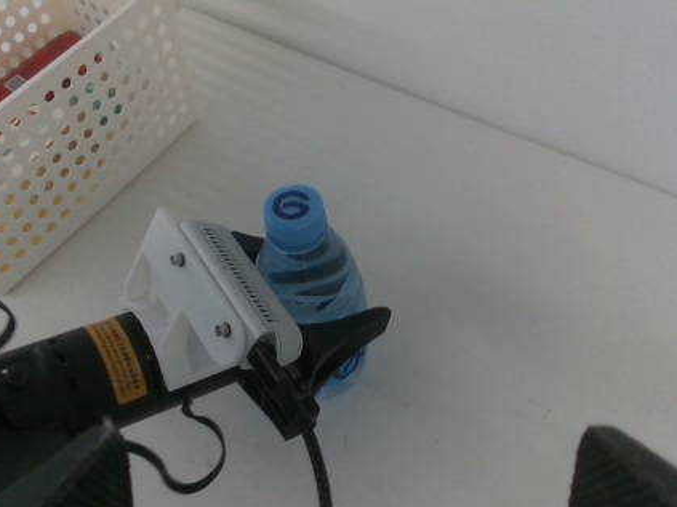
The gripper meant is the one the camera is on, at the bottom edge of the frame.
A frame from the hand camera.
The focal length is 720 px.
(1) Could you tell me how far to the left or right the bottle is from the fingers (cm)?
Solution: Left: 0.9 centimetres.
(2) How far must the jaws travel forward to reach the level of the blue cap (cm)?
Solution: 24.8 centimetres.
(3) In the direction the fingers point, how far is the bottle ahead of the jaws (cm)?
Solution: 25.2 centimetres.
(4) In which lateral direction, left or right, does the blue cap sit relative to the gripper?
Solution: Left.
